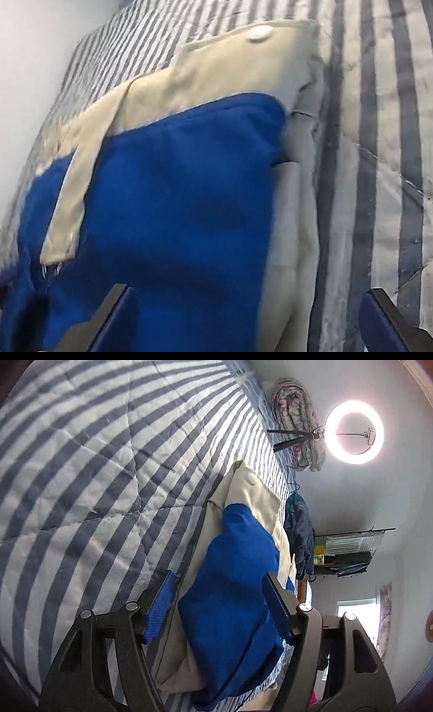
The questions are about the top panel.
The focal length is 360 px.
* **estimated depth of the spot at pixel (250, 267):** 13.4 centimeters.
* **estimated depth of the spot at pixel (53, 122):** 58.7 centimeters.
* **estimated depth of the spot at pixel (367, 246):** 13.9 centimeters.
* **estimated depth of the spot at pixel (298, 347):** 14.0 centimeters.
